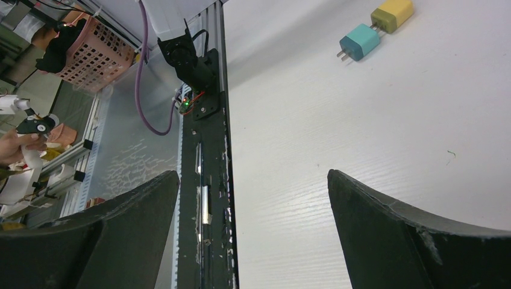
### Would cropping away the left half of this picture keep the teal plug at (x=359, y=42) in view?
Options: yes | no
yes

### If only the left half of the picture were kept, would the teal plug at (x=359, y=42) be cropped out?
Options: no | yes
yes

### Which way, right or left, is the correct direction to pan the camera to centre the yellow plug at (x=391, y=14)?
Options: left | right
right

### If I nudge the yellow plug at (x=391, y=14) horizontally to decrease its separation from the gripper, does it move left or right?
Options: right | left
left

